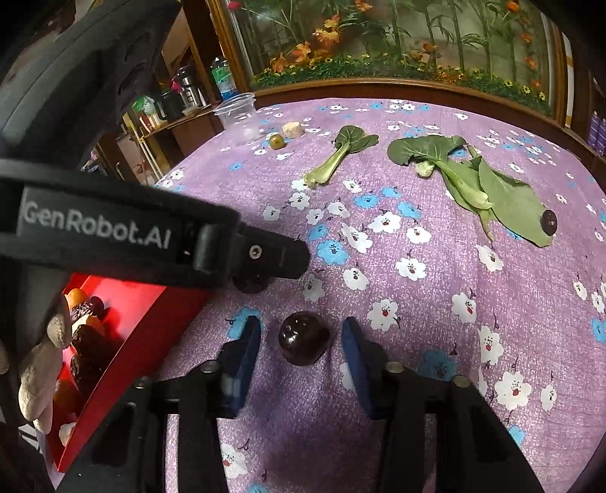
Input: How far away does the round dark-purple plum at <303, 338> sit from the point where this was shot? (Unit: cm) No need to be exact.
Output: 11
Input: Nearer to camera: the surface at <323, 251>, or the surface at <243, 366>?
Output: surface at <243, 366>
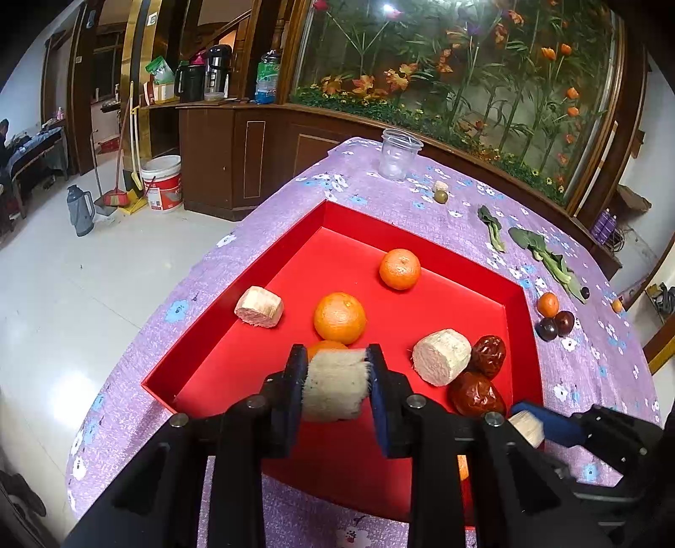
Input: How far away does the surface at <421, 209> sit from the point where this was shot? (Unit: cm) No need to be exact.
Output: 38
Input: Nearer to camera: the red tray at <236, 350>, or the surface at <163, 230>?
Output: red tray at <236, 350>
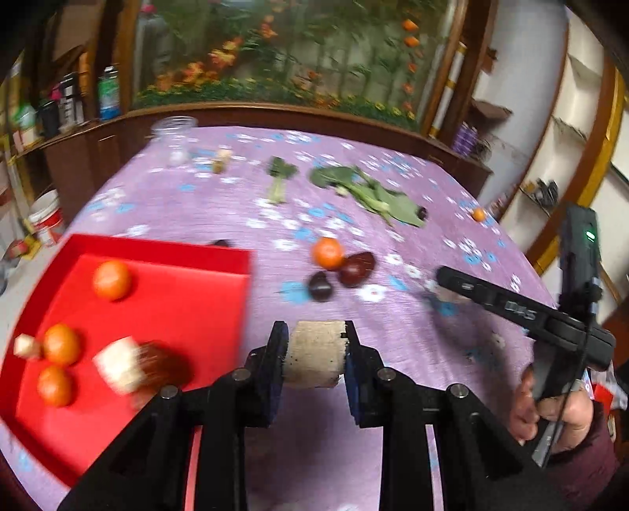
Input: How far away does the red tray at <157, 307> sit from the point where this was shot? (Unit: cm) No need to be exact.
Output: 18
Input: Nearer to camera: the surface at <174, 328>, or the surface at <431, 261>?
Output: surface at <174, 328>
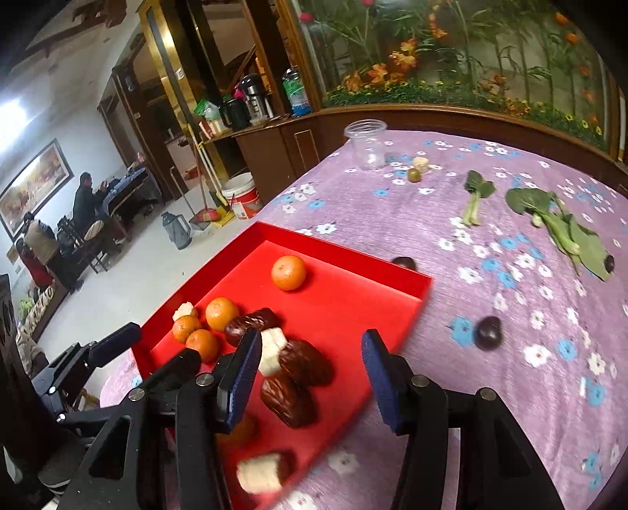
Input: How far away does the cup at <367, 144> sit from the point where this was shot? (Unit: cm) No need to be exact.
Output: 39
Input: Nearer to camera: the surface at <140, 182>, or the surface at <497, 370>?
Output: surface at <497, 370>
